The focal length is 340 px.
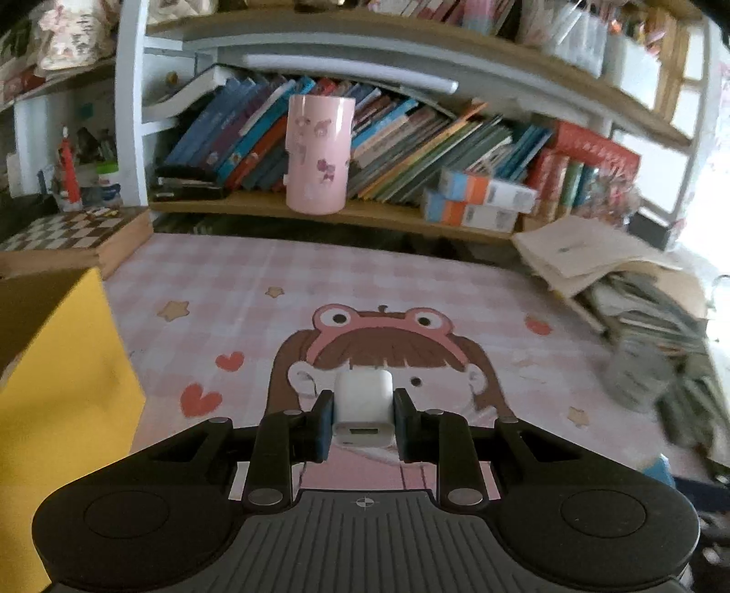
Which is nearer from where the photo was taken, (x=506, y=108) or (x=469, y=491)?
(x=469, y=491)

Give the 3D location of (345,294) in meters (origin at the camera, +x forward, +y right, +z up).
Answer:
(0.374, -0.024, 0.022)

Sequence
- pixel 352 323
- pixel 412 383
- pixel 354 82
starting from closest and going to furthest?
1. pixel 412 383
2. pixel 352 323
3. pixel 354 82

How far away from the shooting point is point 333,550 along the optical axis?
1.83 inches

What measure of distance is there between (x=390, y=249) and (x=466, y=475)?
1.548ft

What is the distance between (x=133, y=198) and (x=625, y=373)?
0.692m

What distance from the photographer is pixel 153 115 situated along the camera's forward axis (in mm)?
379

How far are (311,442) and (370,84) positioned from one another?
502 mm

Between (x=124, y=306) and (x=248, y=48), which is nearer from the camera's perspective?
(x=124, y=306)

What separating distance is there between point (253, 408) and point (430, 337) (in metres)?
0.182

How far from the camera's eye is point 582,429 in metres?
0.250

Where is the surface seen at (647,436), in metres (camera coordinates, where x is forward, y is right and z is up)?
(0.241, 0.284, -0.124)

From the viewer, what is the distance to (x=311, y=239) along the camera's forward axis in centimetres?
50.4

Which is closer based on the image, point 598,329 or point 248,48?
point 598,329

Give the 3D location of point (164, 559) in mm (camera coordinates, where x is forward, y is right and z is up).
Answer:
(38, -33, -40)

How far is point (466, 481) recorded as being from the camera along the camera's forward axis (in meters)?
0.064

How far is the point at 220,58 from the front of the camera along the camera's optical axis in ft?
1.686

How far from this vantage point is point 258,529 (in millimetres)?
50

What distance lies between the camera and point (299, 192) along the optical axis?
0.436 meters

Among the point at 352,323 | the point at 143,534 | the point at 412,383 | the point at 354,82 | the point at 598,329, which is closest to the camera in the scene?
the point at 143,534

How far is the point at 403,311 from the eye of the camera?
0.363 meters

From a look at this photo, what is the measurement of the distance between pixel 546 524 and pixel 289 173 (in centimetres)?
47.5

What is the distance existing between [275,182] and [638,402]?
580 mm
